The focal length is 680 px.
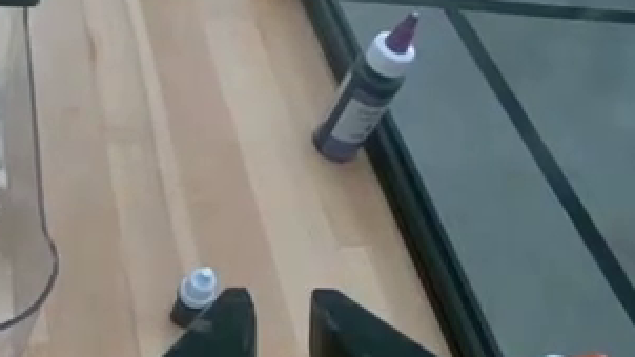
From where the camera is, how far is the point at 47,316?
0.346 m

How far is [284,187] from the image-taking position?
469 mm

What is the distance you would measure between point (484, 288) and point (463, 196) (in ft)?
0.881

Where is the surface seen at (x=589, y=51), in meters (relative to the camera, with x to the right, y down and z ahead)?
(0.910, -0.430, 2.532)

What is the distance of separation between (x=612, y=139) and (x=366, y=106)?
1980 millimetres

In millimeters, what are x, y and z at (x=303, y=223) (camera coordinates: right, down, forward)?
(-11, 30, 456)

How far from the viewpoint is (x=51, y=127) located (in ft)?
1.381

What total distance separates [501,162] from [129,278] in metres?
1.707

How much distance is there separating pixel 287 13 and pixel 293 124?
12.8cm

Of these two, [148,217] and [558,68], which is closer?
[148,217]

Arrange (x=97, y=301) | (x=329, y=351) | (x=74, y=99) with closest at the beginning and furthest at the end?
(x=329, y=351)
(x=97, y=301)
(x=74, y=99)

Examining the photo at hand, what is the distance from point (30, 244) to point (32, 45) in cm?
16.4

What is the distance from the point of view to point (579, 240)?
1.905 m

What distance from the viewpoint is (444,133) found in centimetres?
195.8

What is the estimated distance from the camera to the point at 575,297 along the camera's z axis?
1770 millimetres

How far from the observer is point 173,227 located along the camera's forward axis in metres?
0.412

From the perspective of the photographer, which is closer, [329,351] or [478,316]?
[329,351]

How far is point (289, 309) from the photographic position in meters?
0.411

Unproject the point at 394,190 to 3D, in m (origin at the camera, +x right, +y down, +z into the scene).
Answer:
(0.051, 0.009, 0.489)

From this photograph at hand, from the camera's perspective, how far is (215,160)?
18.04 inches

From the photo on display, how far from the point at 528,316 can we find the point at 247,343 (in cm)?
169.3

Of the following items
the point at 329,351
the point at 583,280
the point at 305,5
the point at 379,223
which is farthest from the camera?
the point at 583,280

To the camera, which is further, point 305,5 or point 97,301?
point 305,5
